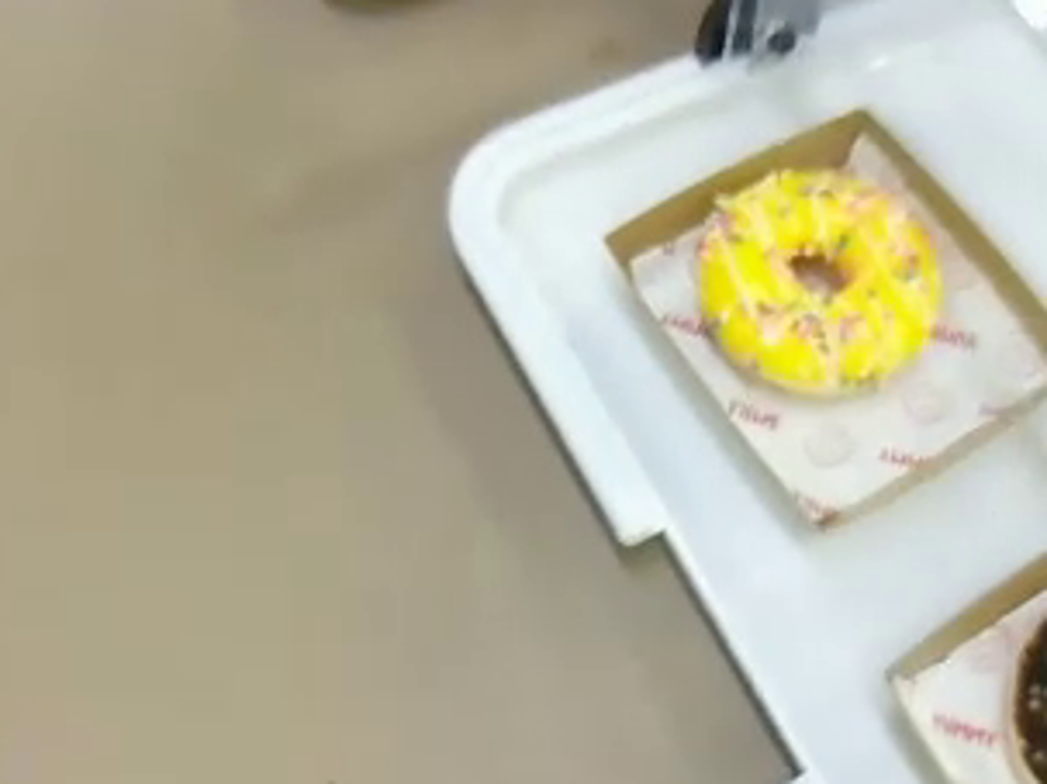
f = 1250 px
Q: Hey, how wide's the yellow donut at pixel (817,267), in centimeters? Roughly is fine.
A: 9 centimeters
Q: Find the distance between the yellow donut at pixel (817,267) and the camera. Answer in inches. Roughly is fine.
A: 19 inches
